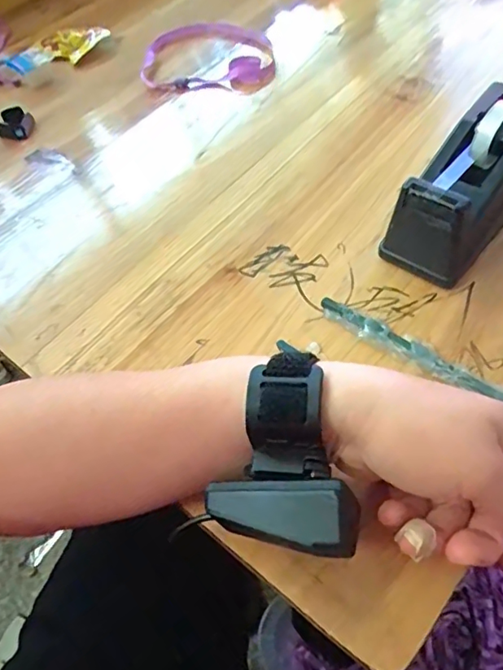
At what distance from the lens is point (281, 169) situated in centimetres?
47.6

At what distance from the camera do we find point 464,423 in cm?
22.8

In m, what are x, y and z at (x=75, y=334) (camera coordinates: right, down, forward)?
(-0.129, 0.000, 0.385)

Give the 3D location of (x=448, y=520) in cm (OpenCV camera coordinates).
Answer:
(9.8, 9.3, 26.3)

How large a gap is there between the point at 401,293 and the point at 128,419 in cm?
21.2

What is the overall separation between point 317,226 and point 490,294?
0.140 meters

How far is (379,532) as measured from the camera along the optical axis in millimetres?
278

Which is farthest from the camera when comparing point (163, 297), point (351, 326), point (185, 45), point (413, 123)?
point (185, 45)

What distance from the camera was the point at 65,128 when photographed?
56.2 centimetres

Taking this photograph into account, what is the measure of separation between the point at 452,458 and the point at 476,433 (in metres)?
0.016

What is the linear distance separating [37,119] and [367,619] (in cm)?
57.2

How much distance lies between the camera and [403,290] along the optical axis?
1.228 feet

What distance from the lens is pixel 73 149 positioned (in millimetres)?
541

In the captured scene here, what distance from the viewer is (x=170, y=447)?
268 mm

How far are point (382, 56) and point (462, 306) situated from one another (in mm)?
356

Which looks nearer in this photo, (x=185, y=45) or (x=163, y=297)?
(x=163, y=297)

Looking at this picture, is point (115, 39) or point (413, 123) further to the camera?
point (115, 39)

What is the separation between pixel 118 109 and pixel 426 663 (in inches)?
30.95

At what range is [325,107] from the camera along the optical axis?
0.528 m

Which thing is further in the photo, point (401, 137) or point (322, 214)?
point (401, 137)

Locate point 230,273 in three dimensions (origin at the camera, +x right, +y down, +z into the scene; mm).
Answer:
(-16, -47, 404)

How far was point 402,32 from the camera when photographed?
601 mm

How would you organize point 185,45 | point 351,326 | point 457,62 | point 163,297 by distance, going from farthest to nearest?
point 185,45, point 457,62, point 163,297, point 351,326
